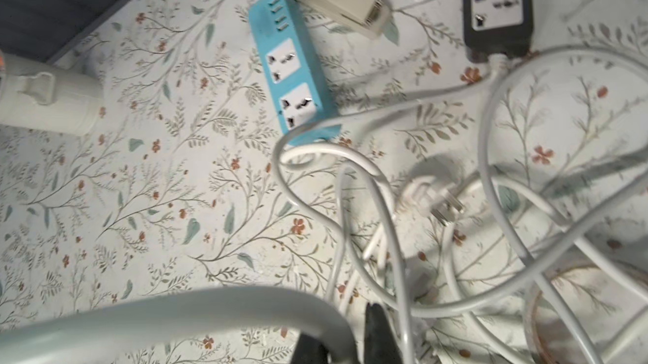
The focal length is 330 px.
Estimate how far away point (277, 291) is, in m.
0.063
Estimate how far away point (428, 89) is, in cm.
29.4
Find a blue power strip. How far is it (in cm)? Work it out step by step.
Pixel: (298, 89)
Endpoints: (263, 66), (314, 48)
Span in the image = √((314 − 263)² + (66 − 48)²) = 54 px
Actual span ≈ 5.5 cm
Depth = focal length × actual span ÷ span in the image = 330 × 5.5 ÷ 54 = 33.6 cm
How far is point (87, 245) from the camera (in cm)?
47.5
